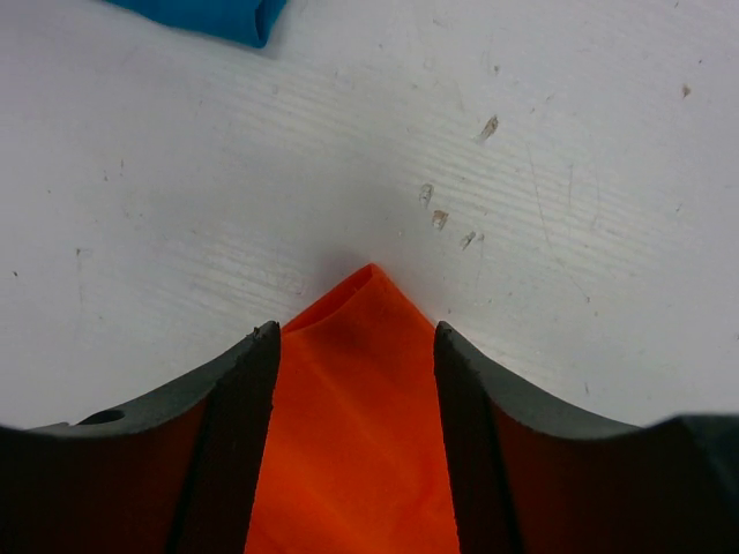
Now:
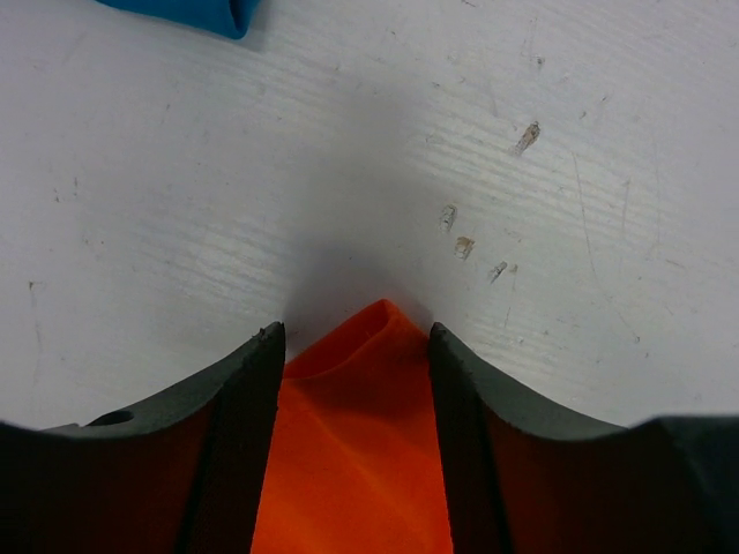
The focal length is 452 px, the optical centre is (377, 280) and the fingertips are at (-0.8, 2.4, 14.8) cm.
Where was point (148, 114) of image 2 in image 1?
[184, 109]
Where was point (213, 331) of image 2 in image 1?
[229, 293]
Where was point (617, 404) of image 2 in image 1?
[574, 357]
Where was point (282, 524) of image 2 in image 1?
[285, 471]
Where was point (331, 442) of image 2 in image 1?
[328, 392]
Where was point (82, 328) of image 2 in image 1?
[119, 290]
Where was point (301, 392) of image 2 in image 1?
[303, 344]
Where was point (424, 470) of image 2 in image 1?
[409, 414]
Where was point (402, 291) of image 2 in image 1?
[388, 256]
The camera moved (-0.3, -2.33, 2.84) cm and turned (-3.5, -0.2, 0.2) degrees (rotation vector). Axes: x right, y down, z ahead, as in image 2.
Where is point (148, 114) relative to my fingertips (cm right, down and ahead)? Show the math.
In image 1: (184, 109)
Lens distortion: small
Without the rotation = (184, 109) rotated by (3.5, 0.2, -0.2) degrees = (180, 78)
Disparity in y = 78 − 114 = -36 px
Pixels from centre = 78 − 280 = -202 px
Depth = (focal length × move down − pixels from centre × move ahead) / disparity = (452 × (-2.33) − (-202) × 2.84) / (-36) = (-1053.16 − (-573.68)) / (-36) = -479.48 / (-36) = 13.3 cm
Right of the camera = (x − centre x) × depth / focal length = (148 − 377) × 13.3 / 452 = -6.7 cm
Down from the camera = (y − centre y) × depth / focal length = (114 − 280) × 13.3 / 452 = -4.9 cm
Offset = (right, down, depth) − fingertips = (-6.7, -4.9, 13.3) − (-0.8, 2.4, 14.8) = (-5.9, -7.3, -1.5) cm
If I closed now, would that point be between the fingertips? no
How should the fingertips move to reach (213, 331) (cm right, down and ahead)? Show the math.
In image 1: (229, 293)
Lens distortion: small
Without the rotation = (229, 293) rotated by (3.5, 0.2, -0.2) degrees = (231, 266)
Disparity in y = 266 − 331 = -65 px
Pixels from centre = 266 − 280 = -14 px
Depth = (focal length × move down − pixels from centre × move ahead) / disparity = (452 × (-2.33) − (-14) × 2.84) / (-65) = (-1053.16 − (-39.76)) / (-65) = -1013.4 / (-65) = 15.6 cm
Right of the camera = (x − centre x) × depth / focal length = (213 − 377) × 15.6 / 452 = -5.7 cm
Down from the camera = (y − centre y) × depth / focal length = (331 − 280) × 15.6 / 452 = 1.8 cm
Offset = (right, down, depth) − fingertips = (-5.7, 1.8, 15.6) − (-0.8, 2.4, 14.8) = (-4.9, -0.6, 0.8) cm
If I closed now, would that point be between the fingertips? maybe
